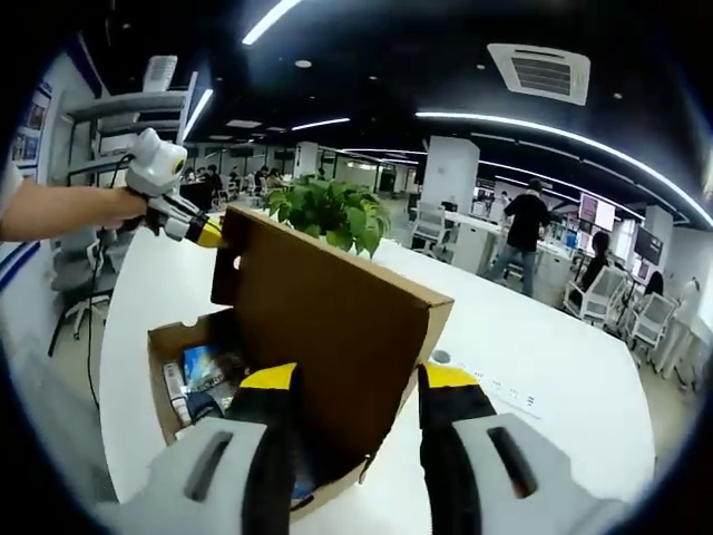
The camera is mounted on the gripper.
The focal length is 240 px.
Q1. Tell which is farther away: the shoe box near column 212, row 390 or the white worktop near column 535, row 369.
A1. white worktop

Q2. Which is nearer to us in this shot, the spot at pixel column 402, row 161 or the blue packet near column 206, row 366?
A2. blue packet near column 206, row 366

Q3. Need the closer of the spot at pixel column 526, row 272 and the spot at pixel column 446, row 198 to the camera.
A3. spot at pixel column 526, row 272

